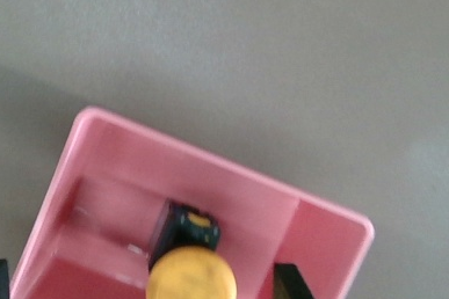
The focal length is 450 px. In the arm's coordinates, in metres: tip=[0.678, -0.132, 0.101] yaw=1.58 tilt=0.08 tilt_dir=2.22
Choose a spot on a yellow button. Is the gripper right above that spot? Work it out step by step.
Yellow button: pixel (193, 287)
Where the gripper would land: (143, 200)
Error right in the picture ≈ 0.020 m
Error up in the picture ≈ -0.018 m
Picture right, in the arm's axes = (cos(yaw), sin(yaw)) = (cos(1.58), sin(1.58)) = (-0.009, 1.000)
Picture up, in the arm's axes = (-sin(yaw), cos(yaw)) = (-1.000, -0.009)
Move = error right × picture right + error up × picture up = 0.020 × (-0.009, 1.000) + (-0.018) × (-1.000, -0.009) = (0.018, 0.020) m
Target = tip + move = (0.678, -0.132) + (0.018, 0.020) = (0.696, -0.112) m
Distance to move = √(0.018² + 0.020²) = 0.027 m
Lined up (within 0.02 m)? 0.027 ≥ 0.02, so no
